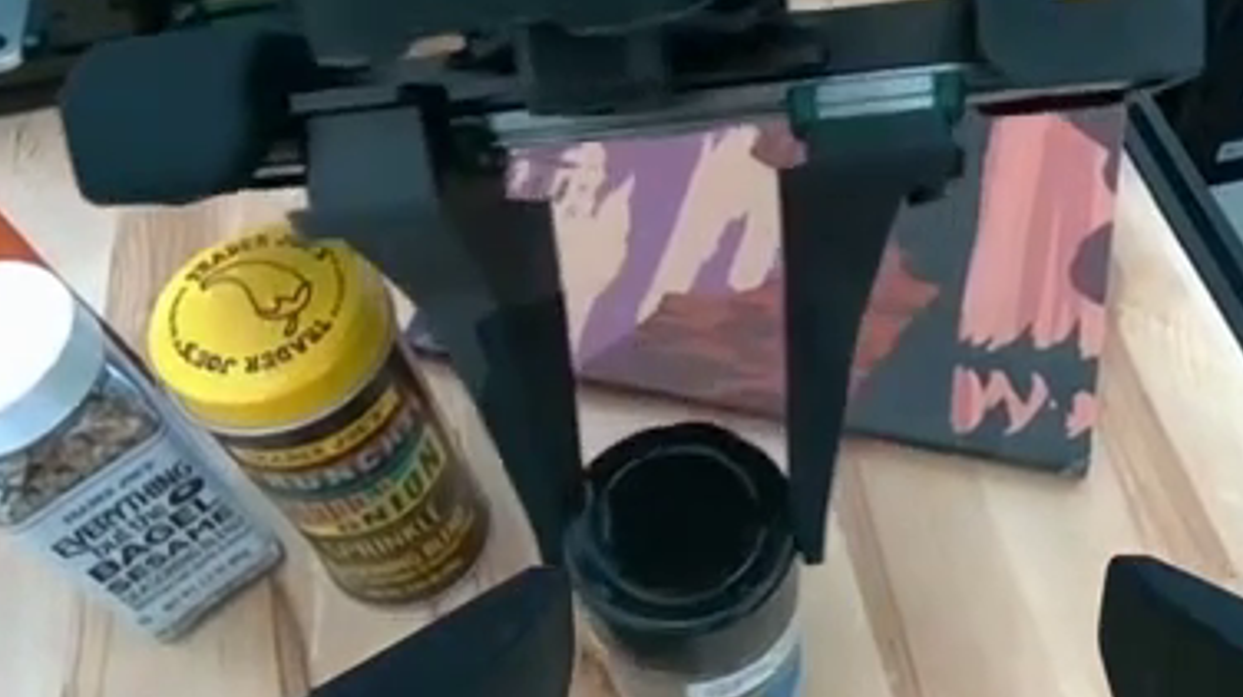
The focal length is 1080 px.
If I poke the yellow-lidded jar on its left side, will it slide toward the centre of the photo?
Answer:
Yes.
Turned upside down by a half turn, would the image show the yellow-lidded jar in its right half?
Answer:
Yes.
